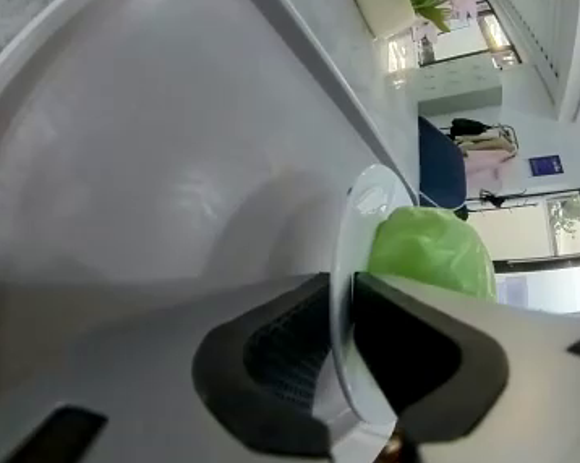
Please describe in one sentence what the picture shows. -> A gripper with black fingers holds a white plate beside a light-coloured tray-like surface, with a bright green item behind the plate and a room with windows and hanging clothes in the background.
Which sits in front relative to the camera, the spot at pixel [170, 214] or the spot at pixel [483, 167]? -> The spot at pixel [170, 214].
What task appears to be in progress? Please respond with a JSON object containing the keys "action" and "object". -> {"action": "gripping", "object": "white plate"}
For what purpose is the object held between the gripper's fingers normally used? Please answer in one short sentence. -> It is normally used for serving or holding food.
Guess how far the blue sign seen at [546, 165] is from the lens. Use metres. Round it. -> 2.2 meters.
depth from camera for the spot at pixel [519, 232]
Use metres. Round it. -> 2.5 meters.
